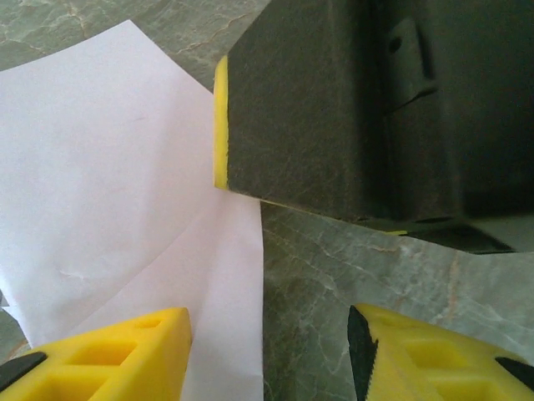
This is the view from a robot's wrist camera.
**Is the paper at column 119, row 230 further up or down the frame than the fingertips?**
up

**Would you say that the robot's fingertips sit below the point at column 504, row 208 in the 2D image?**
yes

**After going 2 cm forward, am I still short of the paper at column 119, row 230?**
yes

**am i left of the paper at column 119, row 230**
no

